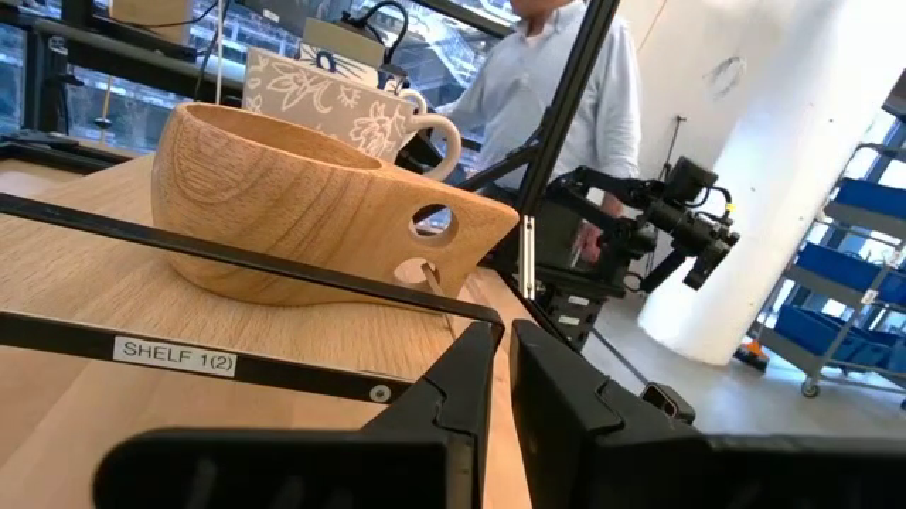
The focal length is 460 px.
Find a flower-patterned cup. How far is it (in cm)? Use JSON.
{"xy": [293, 92], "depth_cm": 24.1}
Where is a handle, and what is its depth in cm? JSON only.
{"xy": [426, 120], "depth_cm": 30.8}
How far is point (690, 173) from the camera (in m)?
0.83
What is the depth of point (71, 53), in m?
0.93
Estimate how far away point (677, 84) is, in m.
3.03
